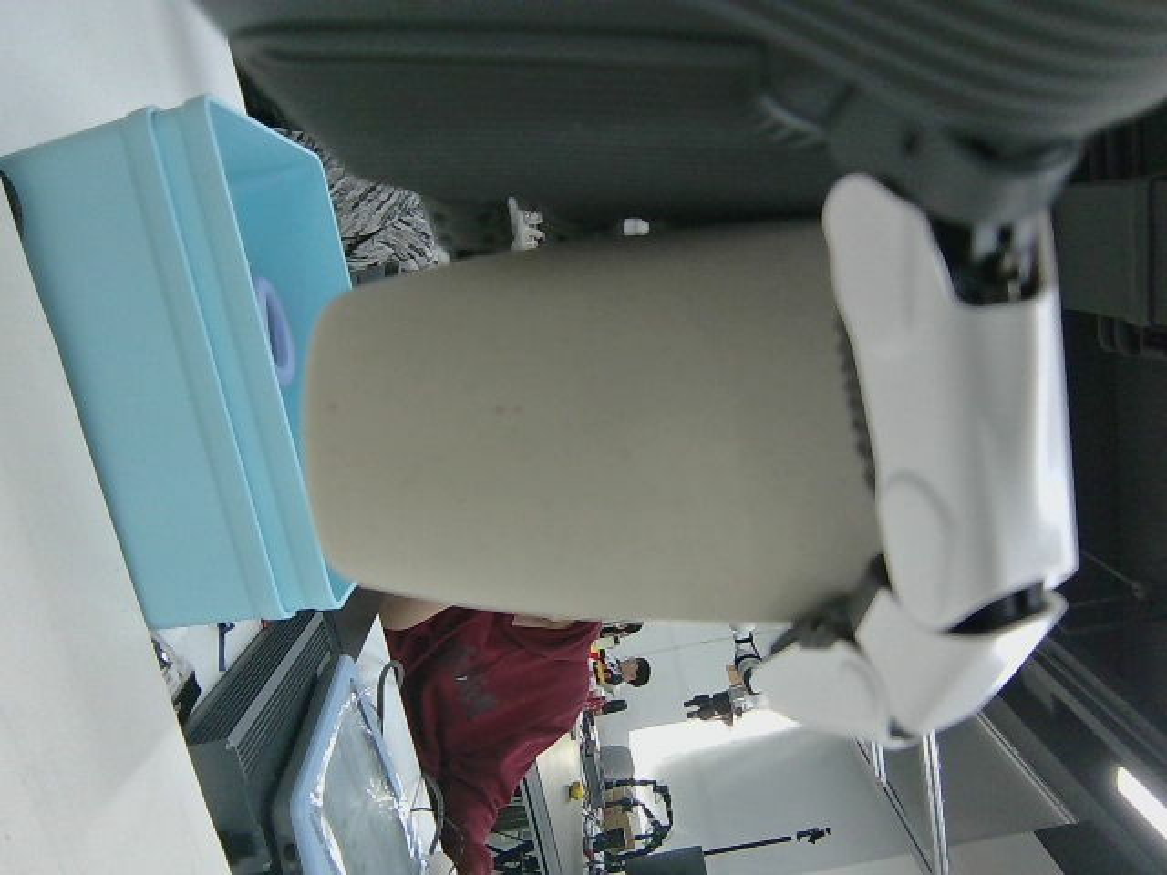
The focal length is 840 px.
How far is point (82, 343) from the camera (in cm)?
50.7
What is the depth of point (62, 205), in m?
0.49
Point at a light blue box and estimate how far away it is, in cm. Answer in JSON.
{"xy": [185, 365], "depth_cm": 50.9}
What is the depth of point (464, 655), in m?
1.62
